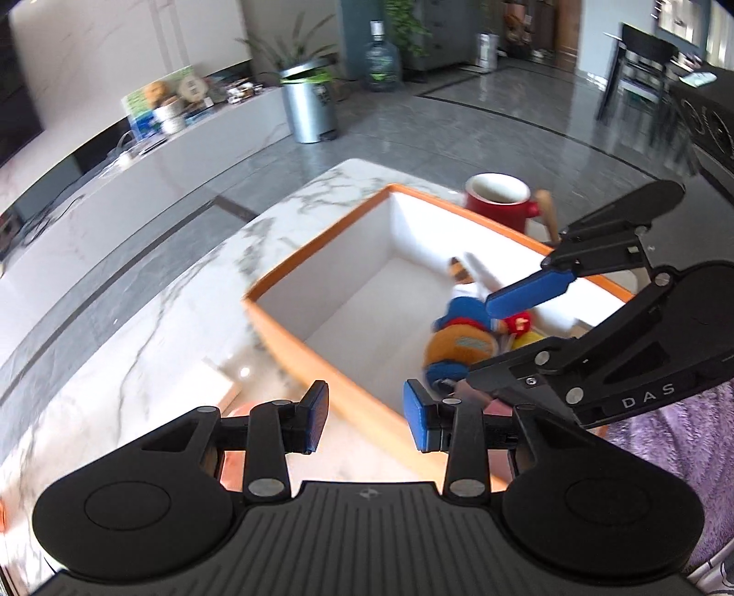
Could you estimate how far the plush toy @ column 459, row 339 is from the camera? Roughly is fine.

30 centimeters

Tell me the distance from the viewpoint to the box @ column 294, row 349. Roughly is fine.

25 centimeters

What depth would a depth sensor at the camera report for the point at column 150, row 369? Roughly is fine.

36 centimeters

What's the z-distance of the point at column 359, row 223 from the camera? Roughly is fine.

36 centimeters

